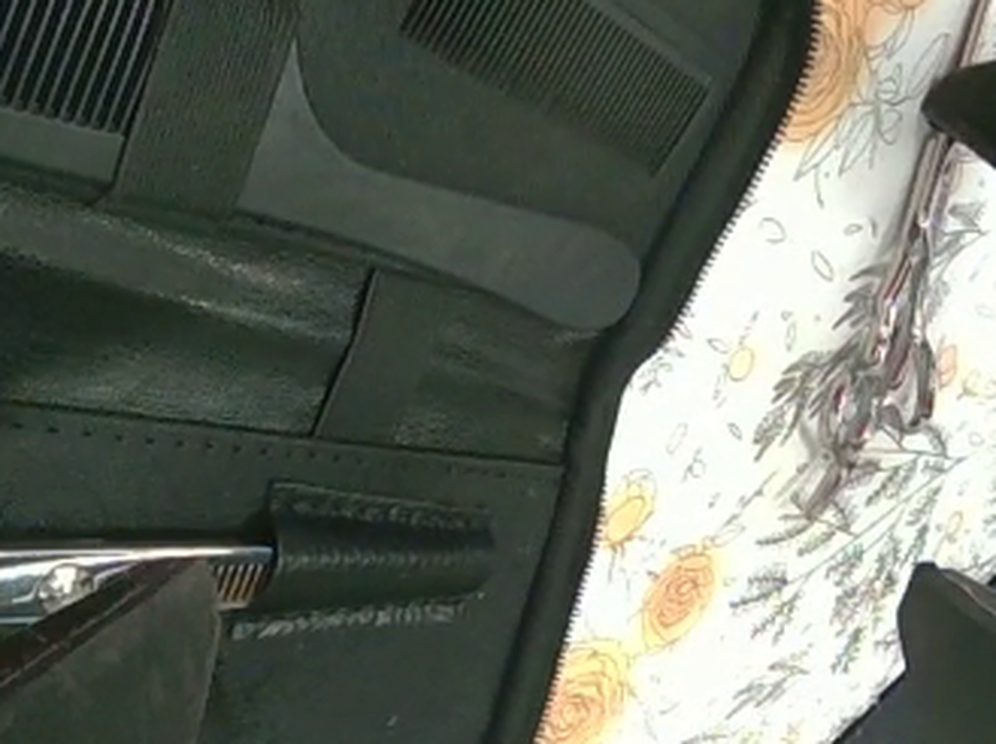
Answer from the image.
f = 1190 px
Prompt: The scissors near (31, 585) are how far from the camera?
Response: 17.9cm

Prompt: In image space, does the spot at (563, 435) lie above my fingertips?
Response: Yes

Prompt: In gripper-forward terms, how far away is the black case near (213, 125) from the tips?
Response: 6.4cm

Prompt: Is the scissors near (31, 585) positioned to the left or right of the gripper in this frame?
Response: Left

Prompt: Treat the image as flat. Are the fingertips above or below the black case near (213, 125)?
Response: Below

